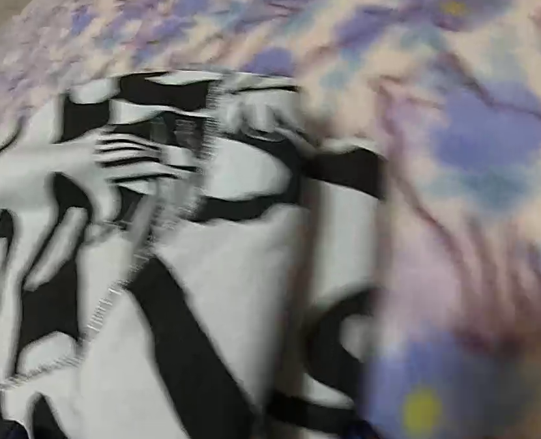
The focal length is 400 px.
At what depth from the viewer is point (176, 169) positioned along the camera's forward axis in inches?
4.88

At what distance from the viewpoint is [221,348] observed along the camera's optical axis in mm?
83

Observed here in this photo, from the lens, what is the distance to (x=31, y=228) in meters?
0.14

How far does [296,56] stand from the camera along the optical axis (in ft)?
0.59

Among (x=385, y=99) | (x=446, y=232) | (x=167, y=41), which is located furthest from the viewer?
(x=167, y=41)

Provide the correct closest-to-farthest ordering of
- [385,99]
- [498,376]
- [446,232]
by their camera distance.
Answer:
[498,376] → [446,232] → [385,99]

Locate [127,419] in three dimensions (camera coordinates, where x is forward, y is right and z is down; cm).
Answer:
(7.8, -3.2, 4.5)

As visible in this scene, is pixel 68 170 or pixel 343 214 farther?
pixel 68 170

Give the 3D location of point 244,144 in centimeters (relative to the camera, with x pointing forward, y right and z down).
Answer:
(11.2, -0.7, -2.1)

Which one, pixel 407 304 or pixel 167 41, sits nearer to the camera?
pixel 407 304

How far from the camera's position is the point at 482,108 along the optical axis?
0.374 ft

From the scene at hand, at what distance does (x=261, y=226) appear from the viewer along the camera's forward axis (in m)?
0.10

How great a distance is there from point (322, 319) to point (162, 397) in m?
0.04

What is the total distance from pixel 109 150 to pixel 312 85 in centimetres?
8.6

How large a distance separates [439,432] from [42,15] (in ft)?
2.53

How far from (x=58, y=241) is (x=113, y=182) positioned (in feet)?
0.10

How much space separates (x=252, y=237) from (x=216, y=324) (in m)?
0.02

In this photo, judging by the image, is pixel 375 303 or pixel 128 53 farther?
pixel 128 53

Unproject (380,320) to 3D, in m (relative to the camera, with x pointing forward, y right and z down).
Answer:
(0.101, 0.030, 0.025)

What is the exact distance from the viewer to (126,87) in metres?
0.15

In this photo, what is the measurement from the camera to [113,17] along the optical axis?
0.34 metres

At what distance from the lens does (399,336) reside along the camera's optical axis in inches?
3.80

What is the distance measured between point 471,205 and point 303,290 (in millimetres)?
54
